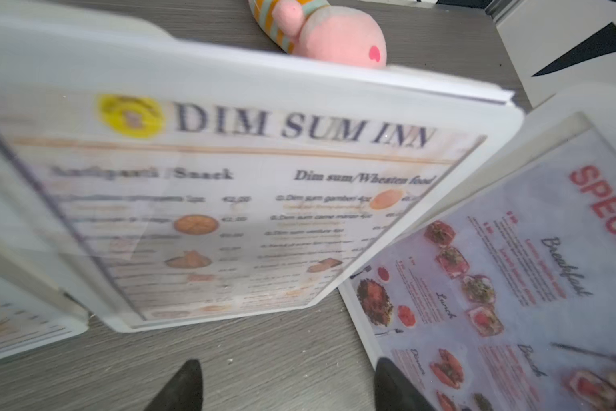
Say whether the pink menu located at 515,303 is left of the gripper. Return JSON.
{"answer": false}

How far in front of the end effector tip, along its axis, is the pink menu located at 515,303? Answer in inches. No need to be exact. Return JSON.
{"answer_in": 2}

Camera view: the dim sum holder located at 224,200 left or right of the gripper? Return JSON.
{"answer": "left"}

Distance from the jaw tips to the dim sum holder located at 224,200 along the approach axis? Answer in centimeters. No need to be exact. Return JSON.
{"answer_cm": 3}

